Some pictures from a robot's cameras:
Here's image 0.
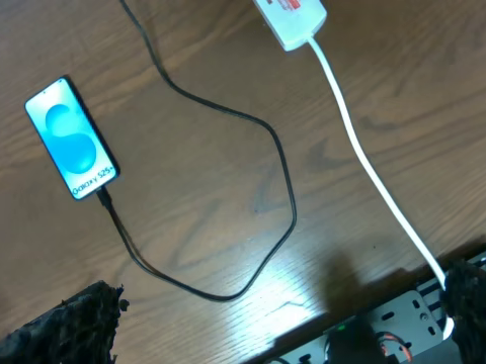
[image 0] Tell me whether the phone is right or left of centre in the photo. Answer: left
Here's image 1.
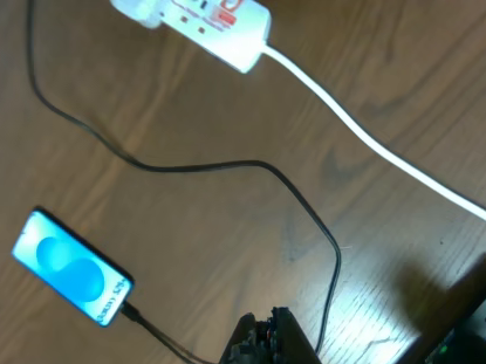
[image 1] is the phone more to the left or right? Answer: left
